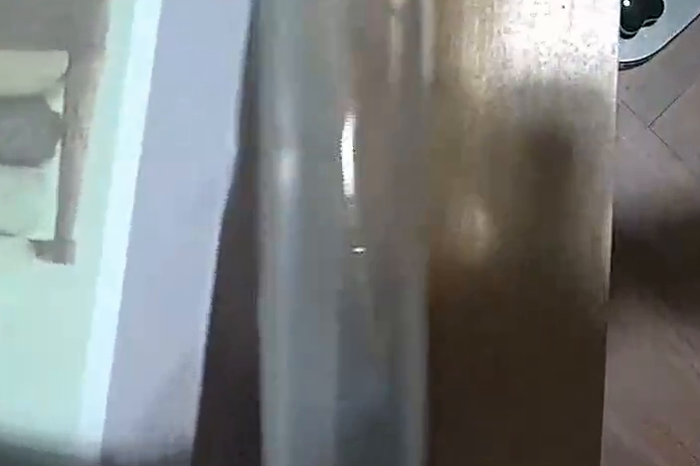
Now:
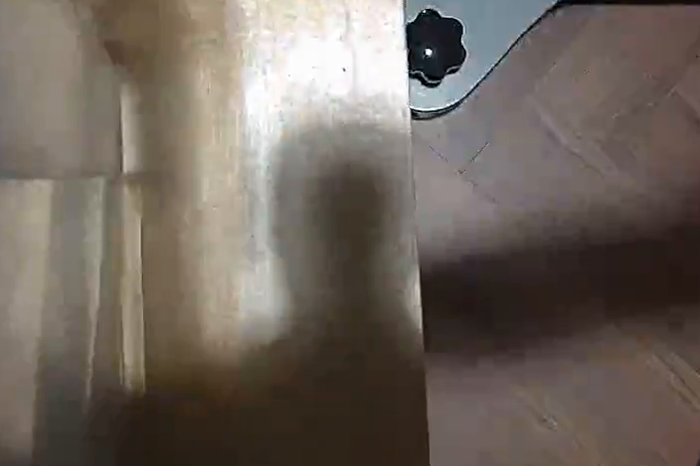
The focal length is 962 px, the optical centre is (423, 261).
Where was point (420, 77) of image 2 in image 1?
[623, 24]
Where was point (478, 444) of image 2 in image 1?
[645, 398]
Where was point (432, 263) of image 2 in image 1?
[620, 216]
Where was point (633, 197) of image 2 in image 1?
out of view
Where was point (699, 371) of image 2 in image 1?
out of view
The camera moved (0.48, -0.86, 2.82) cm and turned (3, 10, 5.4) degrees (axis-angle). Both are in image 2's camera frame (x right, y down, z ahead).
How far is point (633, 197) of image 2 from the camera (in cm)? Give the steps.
Same point in image 1: out of view, so can't triangulate
Depth by eye ≈ 101.1 cm
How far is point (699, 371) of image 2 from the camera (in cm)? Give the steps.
Same point in image 1: out of view, so can't triangulate
Depth by eye ≈ 102.5 cm
